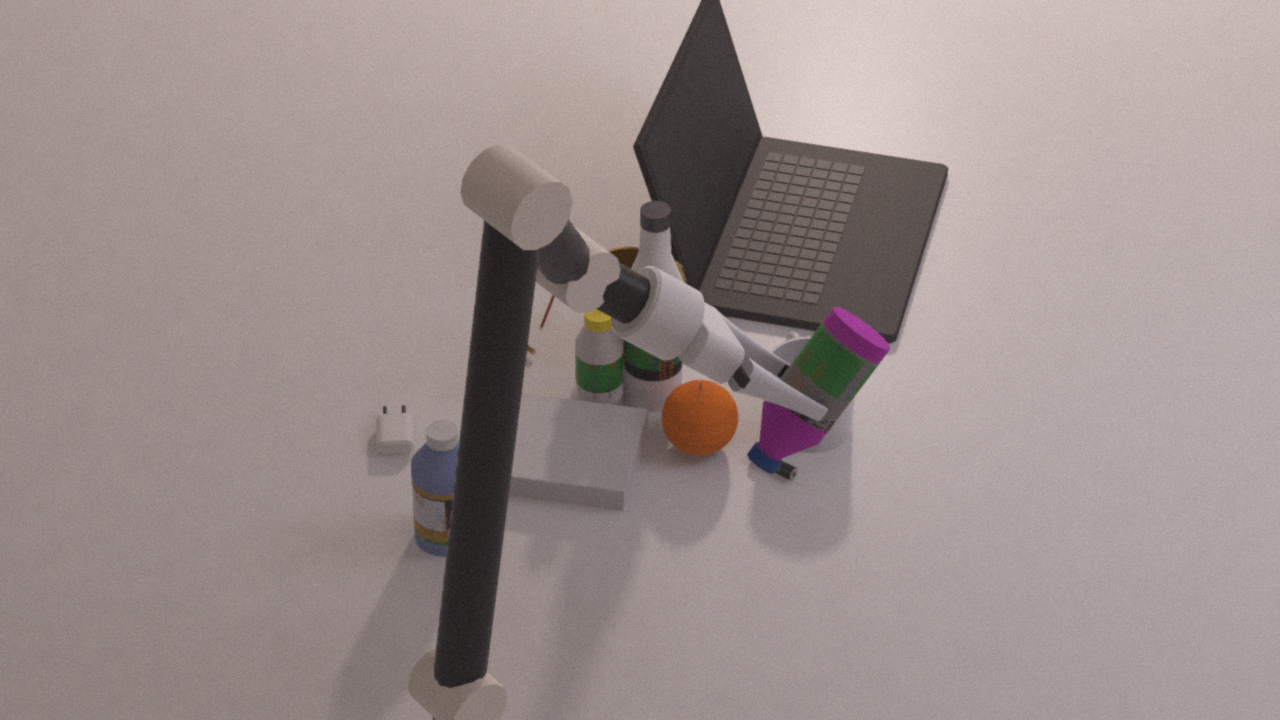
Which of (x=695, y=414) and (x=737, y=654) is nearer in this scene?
(x=737, y=654)

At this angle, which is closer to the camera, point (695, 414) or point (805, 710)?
point (805, 710)

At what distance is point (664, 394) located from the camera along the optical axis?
9.444 ft

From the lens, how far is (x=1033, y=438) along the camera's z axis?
9.393 feet

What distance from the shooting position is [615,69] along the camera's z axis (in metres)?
3.389

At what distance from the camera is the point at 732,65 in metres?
3.185

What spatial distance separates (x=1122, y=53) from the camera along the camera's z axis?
11.242 feet

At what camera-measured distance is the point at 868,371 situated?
8.203 feet

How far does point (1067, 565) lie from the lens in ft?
8.913

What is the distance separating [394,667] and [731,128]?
0.845m

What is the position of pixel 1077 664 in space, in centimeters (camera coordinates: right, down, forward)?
(40.2, 27.9, 261.2)

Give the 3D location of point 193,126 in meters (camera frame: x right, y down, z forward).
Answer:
(-0.515, -0.270, 3.286)

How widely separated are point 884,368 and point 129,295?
80.6cm

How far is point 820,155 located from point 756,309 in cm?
29.9

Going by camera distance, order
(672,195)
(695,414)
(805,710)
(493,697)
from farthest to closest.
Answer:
(672,195) > (695,414) > (805,710) > (493,697)

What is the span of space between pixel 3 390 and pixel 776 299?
80.8 centimetres

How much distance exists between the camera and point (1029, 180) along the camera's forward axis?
10.553 feet
